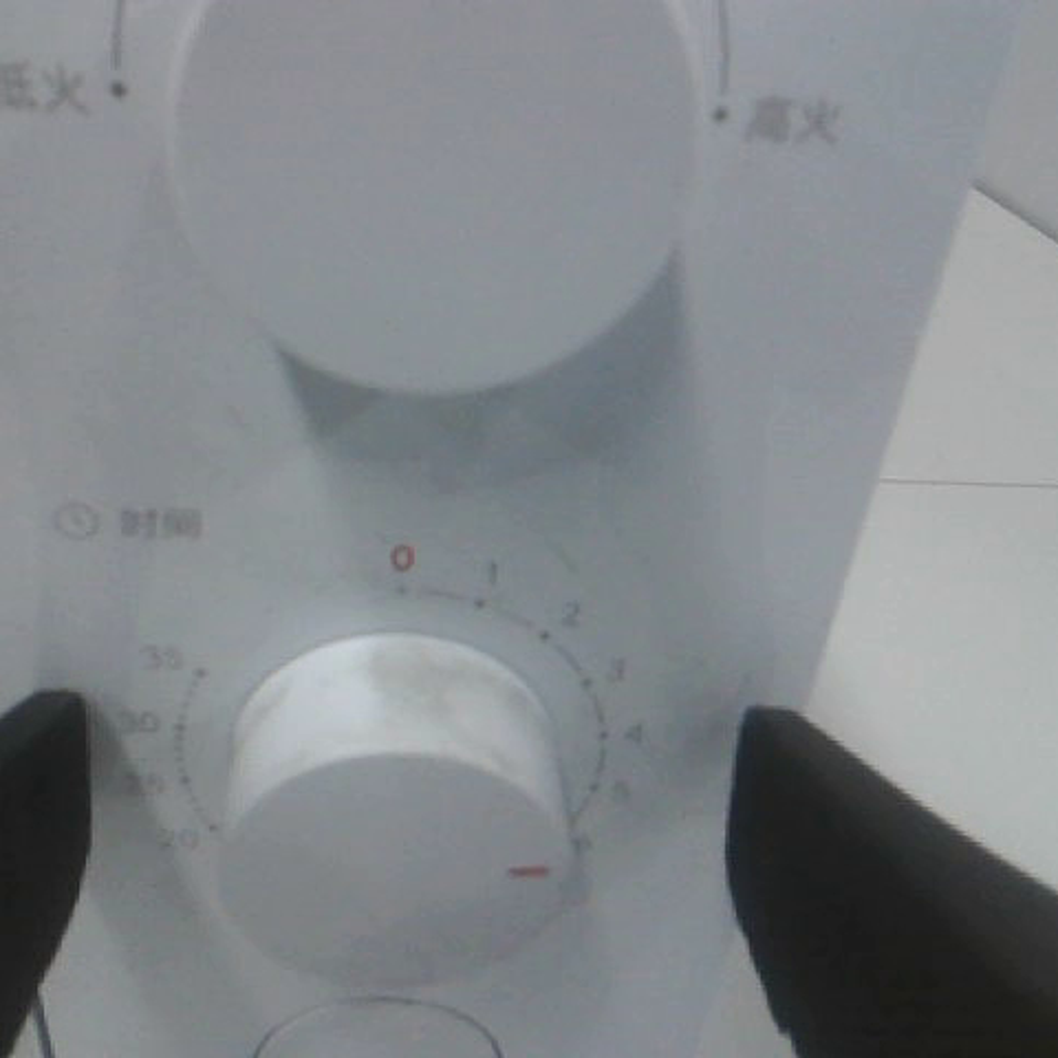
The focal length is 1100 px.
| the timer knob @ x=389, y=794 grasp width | 34 millimetres. |
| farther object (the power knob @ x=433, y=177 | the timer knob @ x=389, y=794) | The timer knob. |
